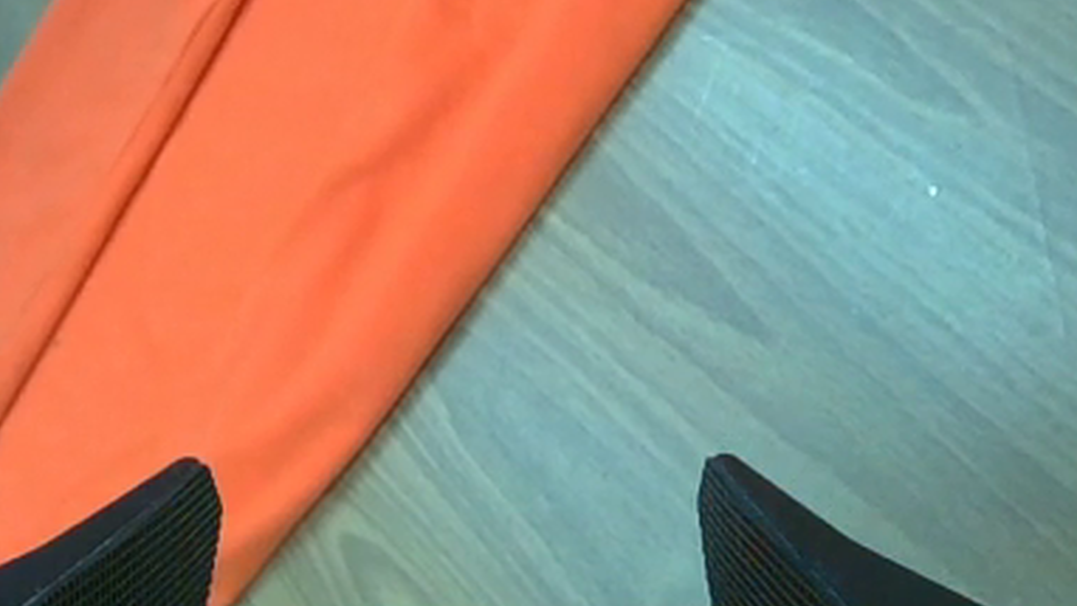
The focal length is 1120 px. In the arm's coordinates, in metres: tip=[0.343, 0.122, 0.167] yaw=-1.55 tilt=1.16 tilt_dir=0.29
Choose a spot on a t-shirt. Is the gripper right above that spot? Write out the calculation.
T-shirt: pixel (376, 23)
Spot straight below the gripper: (785, 524)
Error right in the image ≈ -0.121 m
Error up in the image ≈ 0.164 m
Image right, in the arm's axes = (cos(yaw), sin(yaw)) = (cos(-1.55), sin(-1.55)) = (0.021, -1.000)
Image up, in the arm's axes = (-sin(yaw), cos(yaw)) = (1.000, 0.021)
Move = error right × image right + error up × image up = -0.121 × (0.021, -1.000) + 0.164 × (1.000, 0.021) = (0.161, 0.124) m
Goal = tip + move = (0.343, 0.122) + (0.161, 0.124) = (0.504, 0.246) m
Distance to move = √(0.161² + 0.124²) = 0.203 m
Lined up (within 0.02 m)? 0.203 ≥ 0.02, so no
